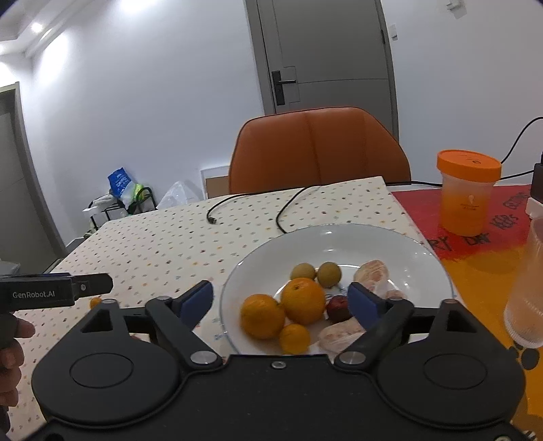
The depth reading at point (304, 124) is 0.630 meters.
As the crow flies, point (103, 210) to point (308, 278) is 2.067 meters.
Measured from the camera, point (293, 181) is 0.621 meters away.
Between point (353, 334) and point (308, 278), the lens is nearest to point (353, 334).
